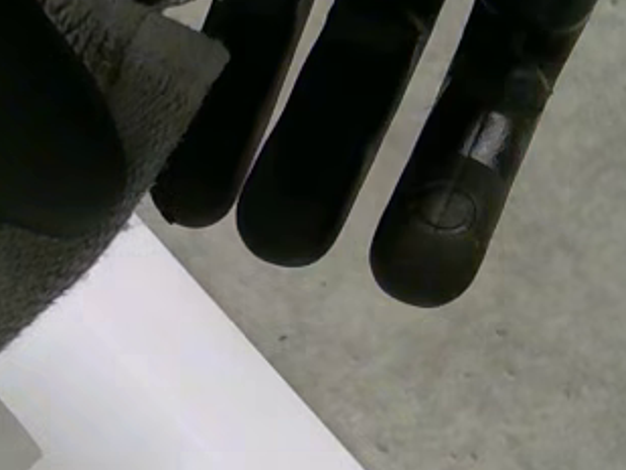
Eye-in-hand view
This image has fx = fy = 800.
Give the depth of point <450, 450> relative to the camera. 20.6 in
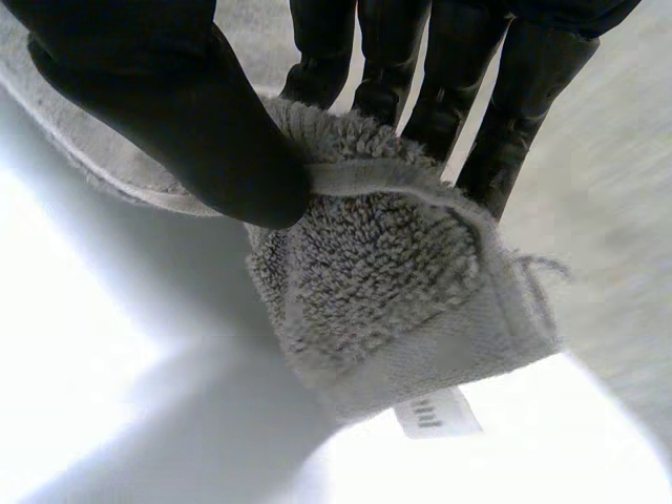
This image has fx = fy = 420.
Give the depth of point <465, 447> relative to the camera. 12.2 in
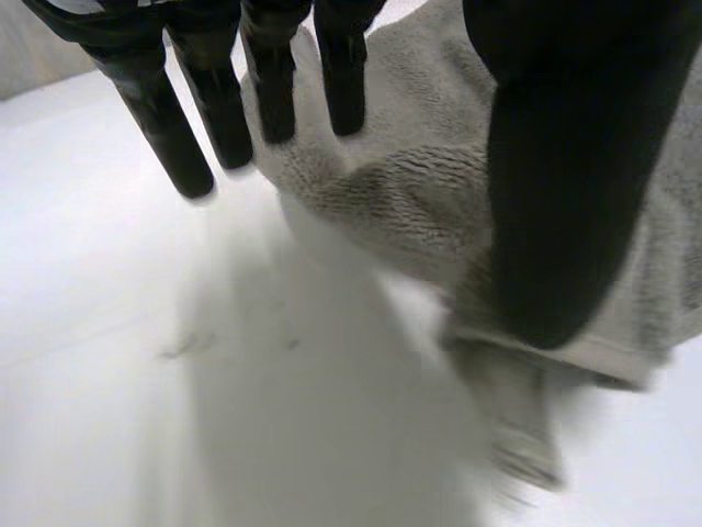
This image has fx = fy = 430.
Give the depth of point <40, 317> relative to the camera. 9.2 in
